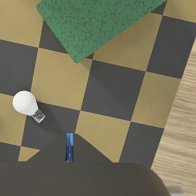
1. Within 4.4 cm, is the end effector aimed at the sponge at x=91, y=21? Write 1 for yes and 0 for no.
0
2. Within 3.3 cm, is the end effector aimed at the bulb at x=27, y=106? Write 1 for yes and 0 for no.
0
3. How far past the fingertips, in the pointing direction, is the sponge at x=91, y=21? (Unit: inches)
about 3.5 in
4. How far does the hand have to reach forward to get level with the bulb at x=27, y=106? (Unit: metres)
about 0.108 m
